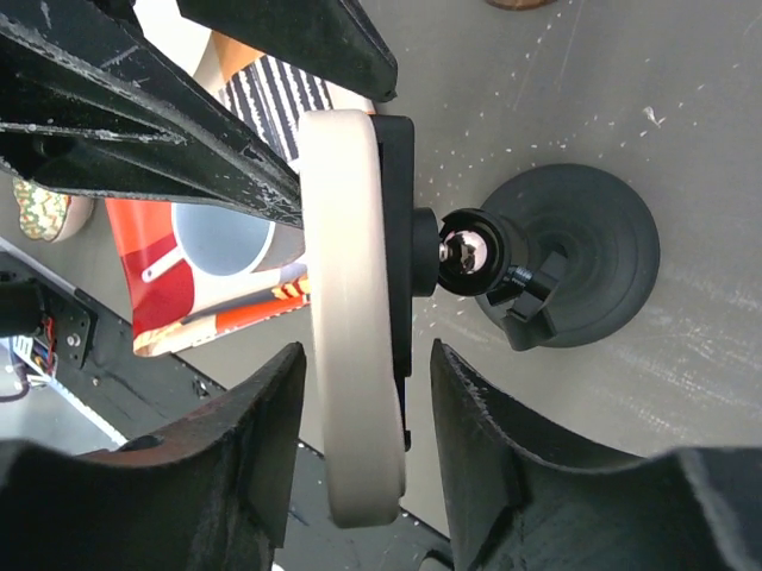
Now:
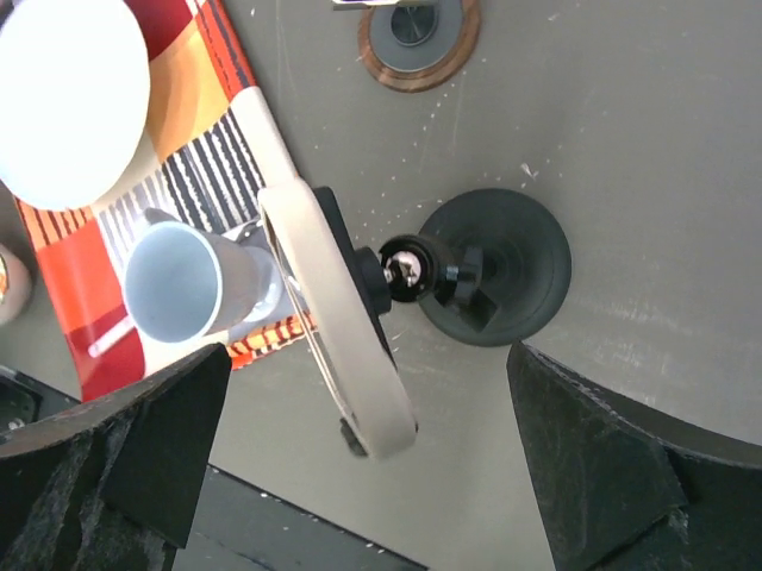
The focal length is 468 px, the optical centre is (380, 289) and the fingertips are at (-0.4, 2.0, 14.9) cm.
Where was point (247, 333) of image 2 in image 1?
[298, 275]
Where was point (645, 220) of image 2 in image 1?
out of view
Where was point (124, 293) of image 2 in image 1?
[174, 223]
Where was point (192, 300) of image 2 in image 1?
[242, 235]
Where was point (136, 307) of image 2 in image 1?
[186, 237]
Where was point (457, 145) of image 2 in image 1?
[565, 79]
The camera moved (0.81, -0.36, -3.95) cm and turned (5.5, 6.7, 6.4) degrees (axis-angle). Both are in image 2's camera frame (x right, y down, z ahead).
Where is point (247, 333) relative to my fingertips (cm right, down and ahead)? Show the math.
In image 1: (298, 275)
Lens distortion: small
Without the rotation = (298, 275) rotated by (-5.5, -6.7, -6.4) degrees = (241, 333)
Parallax in x = 241 - 247 = -6 px, too small to triangulate
Depth: about 39.5 cm
Right of the camera = (x - centre x) * depth / focal length = (247 - 380) * 39.5 / 468 = -11.2 cm
Down from the camera = (y - centre y) * depth / focal length = (333 - 289) * 39.5 / 468 = 3.7 cm
Offset = (right, down, depth) - fingertips = (-11.2, 3.7, 39.5) - (-0.4, 2.0, 14.9) = (-10.8, 1.7, 24.6) cm
Would closing now pinch that exact spot? no
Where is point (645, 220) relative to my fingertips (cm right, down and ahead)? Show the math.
In image 1: out of view, so can't triangulate
Depth: about 30.6 cm
Right of the camera: about 17.5 cm
Down from the camera: about -4.6 cm
Offset = (right, down, depth) - fingertips = (17.5, -4.6, 30.6) - (-0.4, 2.0, 14.9) = (17.9, -6.6, 15.7) cm
Would closing now pinch that exact spot? no
